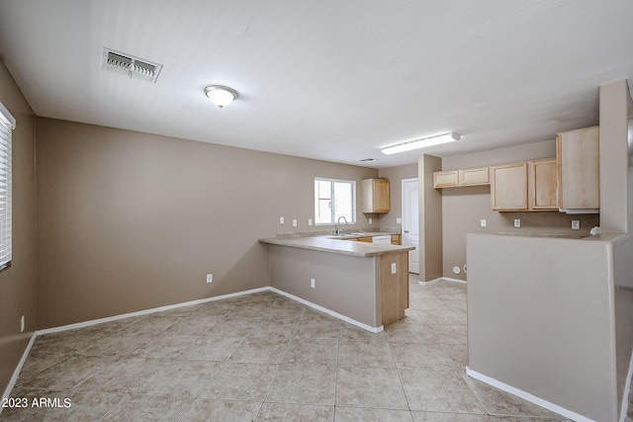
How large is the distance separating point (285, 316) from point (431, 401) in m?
2.05

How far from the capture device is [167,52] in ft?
6.30

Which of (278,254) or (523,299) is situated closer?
(523,299)

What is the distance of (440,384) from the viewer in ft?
6.98

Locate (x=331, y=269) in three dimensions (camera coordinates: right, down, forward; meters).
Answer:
(0.20, 0.77, 3.65)

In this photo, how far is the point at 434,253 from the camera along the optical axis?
534 cm

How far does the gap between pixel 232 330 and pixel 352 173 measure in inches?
166

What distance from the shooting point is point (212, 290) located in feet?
14.0

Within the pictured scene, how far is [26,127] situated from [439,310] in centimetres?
512

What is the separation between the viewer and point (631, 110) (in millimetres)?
2615

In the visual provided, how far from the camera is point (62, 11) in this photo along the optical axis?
154 centimetres

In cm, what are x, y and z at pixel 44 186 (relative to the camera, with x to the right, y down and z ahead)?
(-306, -28, 310)

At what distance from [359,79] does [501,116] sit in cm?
198

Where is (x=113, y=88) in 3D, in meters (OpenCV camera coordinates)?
(-1.82, -1.10, 2.47)

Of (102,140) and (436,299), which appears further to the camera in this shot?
(436,299)

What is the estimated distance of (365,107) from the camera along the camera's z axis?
115 inches

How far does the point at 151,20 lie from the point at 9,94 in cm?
160

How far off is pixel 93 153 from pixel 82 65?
1.67m

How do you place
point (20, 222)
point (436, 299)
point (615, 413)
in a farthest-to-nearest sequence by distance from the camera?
point (436, 299)
point (20, 222)
point (615, 413)

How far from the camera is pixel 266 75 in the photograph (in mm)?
2240

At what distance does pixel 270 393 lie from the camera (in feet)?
6.73

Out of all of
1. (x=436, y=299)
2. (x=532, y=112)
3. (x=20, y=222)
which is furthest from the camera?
(x=436, y=299)

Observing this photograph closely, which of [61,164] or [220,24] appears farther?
[61,164]
